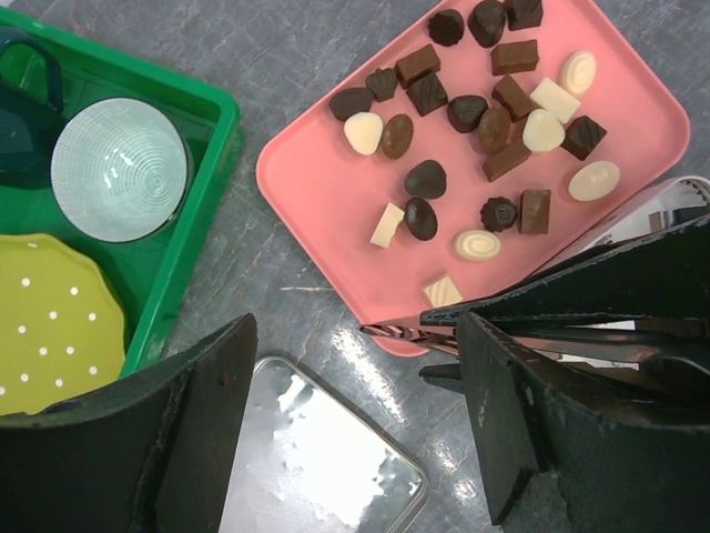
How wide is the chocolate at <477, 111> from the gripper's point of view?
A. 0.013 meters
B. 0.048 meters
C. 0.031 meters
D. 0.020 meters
C.

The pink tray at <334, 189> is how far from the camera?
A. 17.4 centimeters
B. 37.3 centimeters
B.

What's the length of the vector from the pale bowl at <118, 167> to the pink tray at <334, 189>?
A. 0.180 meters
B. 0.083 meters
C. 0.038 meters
A.

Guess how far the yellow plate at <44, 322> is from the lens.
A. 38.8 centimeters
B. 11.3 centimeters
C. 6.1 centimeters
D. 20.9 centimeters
A.

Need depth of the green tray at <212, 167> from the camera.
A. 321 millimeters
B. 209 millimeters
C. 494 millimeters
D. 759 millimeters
A.

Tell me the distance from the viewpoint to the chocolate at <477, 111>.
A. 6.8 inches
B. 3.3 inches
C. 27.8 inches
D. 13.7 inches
D.

